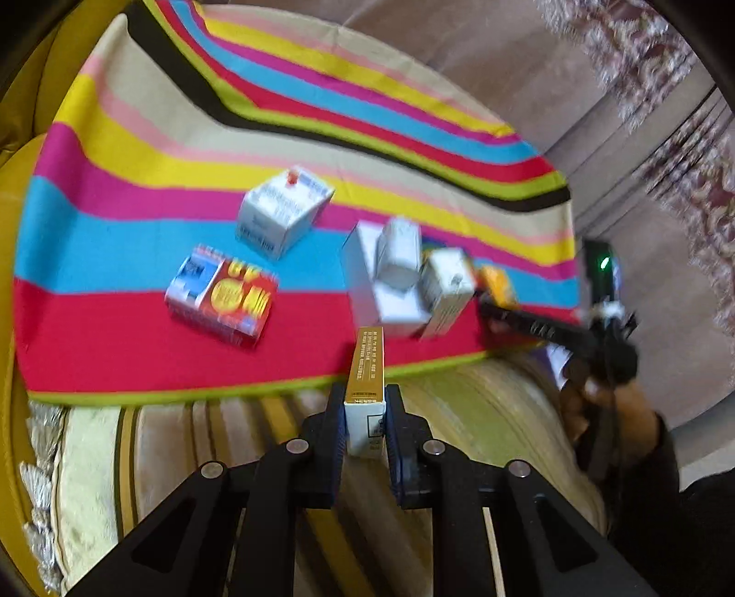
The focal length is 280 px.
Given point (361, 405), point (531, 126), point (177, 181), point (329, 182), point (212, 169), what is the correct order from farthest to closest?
point (531, 126), point (329, 182), point (212, 169), point (177, 181), point (361, 405)

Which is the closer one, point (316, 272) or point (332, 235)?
point (316, 272)

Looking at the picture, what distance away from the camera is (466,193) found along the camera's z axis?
0.460 m

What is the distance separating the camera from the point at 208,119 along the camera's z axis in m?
0.221

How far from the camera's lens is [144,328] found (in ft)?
0.432

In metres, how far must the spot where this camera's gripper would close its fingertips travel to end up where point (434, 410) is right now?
0.057

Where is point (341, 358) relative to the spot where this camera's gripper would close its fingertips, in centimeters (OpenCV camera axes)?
(-1.4, -0.7, 5.5)

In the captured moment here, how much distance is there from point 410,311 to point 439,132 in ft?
1.816

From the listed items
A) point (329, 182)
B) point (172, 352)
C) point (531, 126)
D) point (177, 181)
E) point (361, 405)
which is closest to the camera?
point (361, 405)

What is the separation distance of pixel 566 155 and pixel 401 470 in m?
0.926

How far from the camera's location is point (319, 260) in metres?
0.219

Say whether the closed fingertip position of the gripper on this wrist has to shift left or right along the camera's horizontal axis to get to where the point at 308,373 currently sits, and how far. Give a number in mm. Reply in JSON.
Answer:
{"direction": "left", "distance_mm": 33}

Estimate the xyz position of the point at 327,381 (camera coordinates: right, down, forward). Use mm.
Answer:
(-22, 40, 173)

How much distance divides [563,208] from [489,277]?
18.08 inches

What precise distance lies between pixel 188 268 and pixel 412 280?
0.453ft

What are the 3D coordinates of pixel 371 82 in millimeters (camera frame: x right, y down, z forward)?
(19, -479, 432)

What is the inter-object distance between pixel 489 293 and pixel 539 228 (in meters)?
0.437

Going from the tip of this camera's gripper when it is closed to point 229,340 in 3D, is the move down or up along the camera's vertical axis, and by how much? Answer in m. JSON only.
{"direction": "up", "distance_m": 0.021}

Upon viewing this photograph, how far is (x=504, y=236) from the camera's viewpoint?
1.469ft

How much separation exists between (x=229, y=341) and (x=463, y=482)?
0.143 metres

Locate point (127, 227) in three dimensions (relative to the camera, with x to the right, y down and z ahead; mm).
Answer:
(-174, -67, 148)

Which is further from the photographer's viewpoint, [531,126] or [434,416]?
[531,126]

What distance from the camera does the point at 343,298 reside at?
21.2cm

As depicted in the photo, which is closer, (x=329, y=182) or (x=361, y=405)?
(x=361, y=405)

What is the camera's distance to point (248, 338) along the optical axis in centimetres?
14.5

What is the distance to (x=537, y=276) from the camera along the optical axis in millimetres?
446

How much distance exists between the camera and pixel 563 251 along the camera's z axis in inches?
20.11
